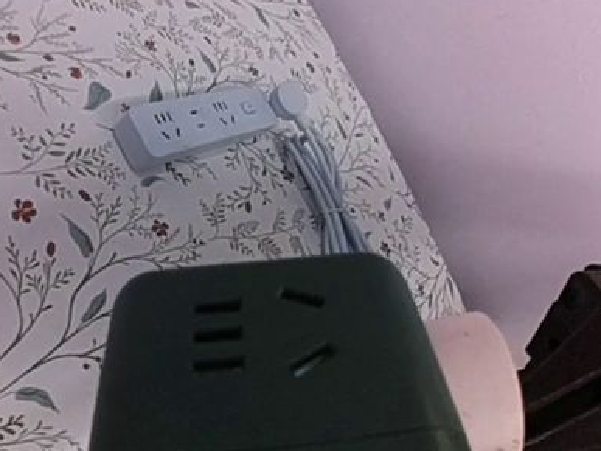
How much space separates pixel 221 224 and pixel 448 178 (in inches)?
17.54

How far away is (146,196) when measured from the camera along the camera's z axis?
0.376 m

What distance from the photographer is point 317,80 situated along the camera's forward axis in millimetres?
663

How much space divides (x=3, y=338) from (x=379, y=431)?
258mm

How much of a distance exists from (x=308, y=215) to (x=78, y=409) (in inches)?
12.01

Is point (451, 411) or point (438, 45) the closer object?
point (451, 411)

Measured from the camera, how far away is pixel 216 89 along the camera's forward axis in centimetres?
49.1

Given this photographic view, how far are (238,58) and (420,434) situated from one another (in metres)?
0.525

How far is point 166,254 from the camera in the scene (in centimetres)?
37.0

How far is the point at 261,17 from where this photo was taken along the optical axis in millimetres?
623

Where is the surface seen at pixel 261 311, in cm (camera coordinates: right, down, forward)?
(-0.6, 1.4, 8.6)

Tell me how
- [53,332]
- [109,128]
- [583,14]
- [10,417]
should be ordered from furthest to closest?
[583,14], [109,128], [53,332], [10,417]

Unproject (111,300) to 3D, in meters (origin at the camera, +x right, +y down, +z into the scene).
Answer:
(-0.120, 0.047, 0.319)

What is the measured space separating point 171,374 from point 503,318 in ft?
2.498

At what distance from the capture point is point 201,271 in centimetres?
9.4

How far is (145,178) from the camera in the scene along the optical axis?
38.1 cm

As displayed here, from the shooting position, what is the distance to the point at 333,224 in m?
0.513

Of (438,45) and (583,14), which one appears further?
(438,45)

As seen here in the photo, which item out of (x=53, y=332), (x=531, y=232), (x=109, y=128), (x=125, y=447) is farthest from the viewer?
(x=531, y=232)

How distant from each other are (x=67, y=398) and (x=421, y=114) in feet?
2.108

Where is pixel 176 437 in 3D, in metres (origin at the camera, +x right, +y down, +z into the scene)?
(-0.017, 0.029, 0.066)

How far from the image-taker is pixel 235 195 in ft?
1.482

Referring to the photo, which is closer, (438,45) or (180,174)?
(180,174)
